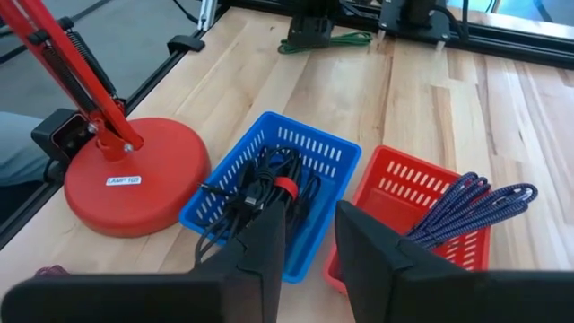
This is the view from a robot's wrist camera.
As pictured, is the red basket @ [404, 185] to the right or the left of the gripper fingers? right
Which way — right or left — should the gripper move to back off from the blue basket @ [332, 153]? left
